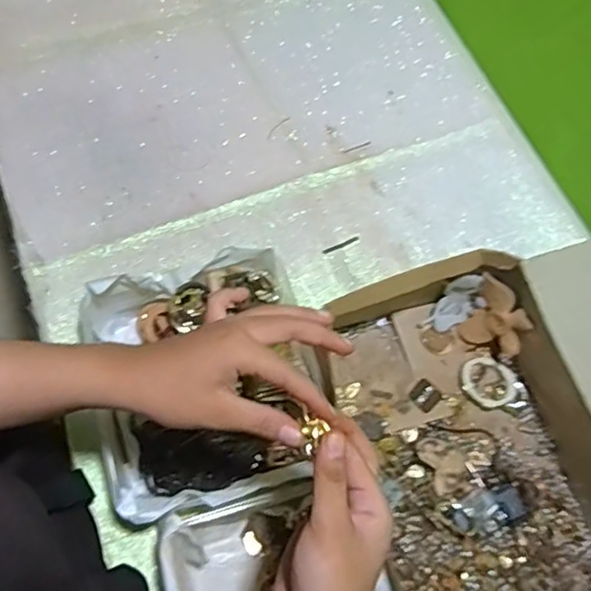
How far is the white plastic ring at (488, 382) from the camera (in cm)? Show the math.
Opposite edges: (460, 385), (523, 385)
Actual size ~ 6.2 cm
Size in the image = 523 - 460 = 63 px
Focal length ~ 590 px
Depth = focal length * actual size / size in the image = 590 * 6.2 / 63 = 58.1 cm
